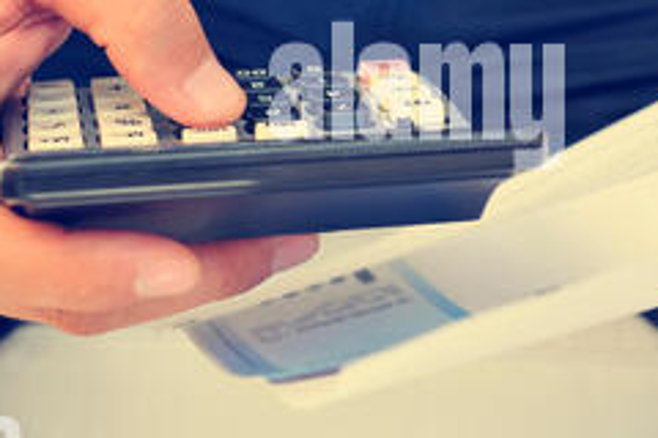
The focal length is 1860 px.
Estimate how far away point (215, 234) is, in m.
0.445
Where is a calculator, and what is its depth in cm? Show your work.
Pixel: (259, 154)
Edge pixels: (1, 160), (544, 149)
Size in the image = √((544 − 1)² + (160 − 149)²) = 543 px
Real size ≈ 13.0 cm
Depth = focal length × real size / size in the image = 1860 × 13.0 / 543 = 44.5 cm
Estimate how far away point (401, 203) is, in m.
0.451
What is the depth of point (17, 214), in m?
0.436
